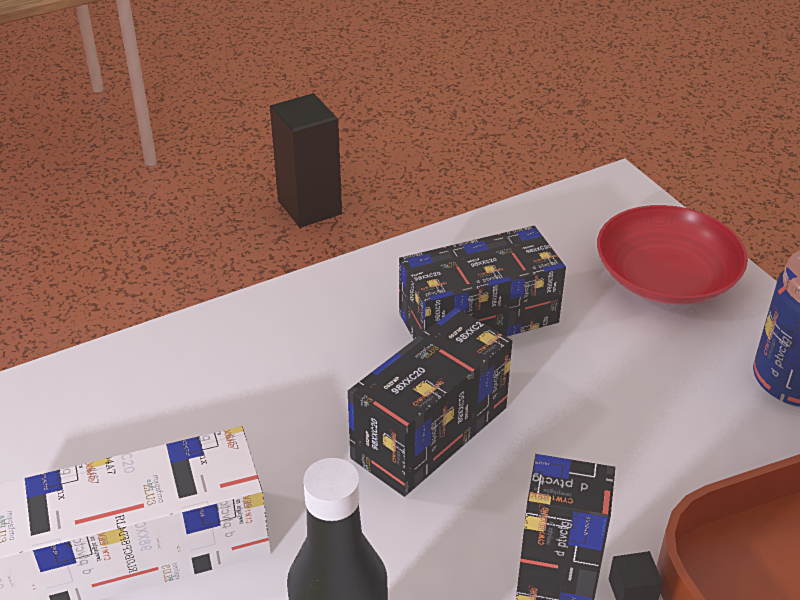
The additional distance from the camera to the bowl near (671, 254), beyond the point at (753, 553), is 0.266 m.
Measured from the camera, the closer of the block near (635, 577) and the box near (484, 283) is the block.
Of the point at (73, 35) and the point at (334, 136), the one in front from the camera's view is the point at (334, 136).
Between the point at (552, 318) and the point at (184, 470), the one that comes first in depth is the point at (184, 470).
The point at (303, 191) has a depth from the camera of 2.427 m.
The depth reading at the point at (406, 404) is 0.863 m.
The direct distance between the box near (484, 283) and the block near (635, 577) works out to 0.293 m.
